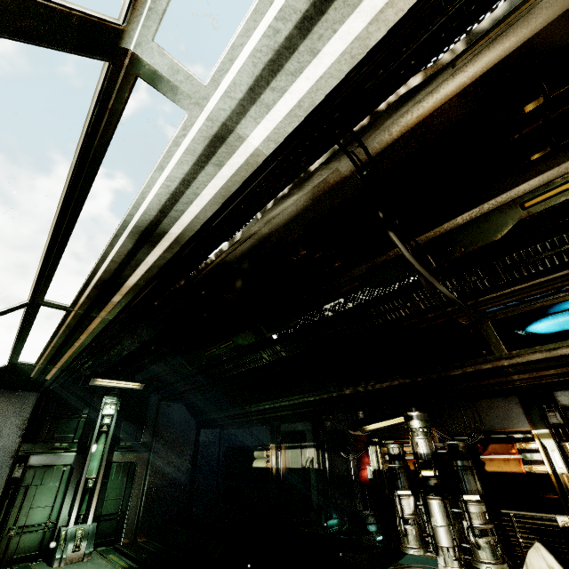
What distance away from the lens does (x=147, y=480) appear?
31.4 ft

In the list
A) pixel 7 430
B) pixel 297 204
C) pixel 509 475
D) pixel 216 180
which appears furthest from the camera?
pixel 7 430

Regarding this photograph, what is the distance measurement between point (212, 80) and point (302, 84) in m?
0.50

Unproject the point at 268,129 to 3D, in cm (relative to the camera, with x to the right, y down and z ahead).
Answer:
(-10, -98, 179)

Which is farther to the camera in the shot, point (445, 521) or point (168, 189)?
point (445, 521)

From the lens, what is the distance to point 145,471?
9625mm

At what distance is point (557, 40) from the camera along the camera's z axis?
2.18 m

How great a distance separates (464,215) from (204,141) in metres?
3.14

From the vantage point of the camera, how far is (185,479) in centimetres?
1034

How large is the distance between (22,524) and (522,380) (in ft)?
39.5

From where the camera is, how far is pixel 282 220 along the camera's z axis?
3426 mm

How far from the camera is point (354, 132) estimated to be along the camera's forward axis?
212 centimetres

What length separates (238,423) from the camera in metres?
9.73

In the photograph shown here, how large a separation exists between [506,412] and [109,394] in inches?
429

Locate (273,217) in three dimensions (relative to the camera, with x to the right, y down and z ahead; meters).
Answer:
(-0.13, -0.79, 3.33)

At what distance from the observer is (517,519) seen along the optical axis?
15.9ft

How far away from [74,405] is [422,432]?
10061mm

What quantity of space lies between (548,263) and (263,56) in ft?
12.9

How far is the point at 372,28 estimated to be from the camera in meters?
1.37

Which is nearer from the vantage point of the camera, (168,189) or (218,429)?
(168,189)

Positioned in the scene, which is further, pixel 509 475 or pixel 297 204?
pixel 509 475

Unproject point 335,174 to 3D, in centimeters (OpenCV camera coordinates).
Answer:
(52, -111, 288)

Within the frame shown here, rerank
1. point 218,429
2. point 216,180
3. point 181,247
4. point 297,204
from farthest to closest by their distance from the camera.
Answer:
point 218,429 → point 297,204 → point 181,247 → point 216,180
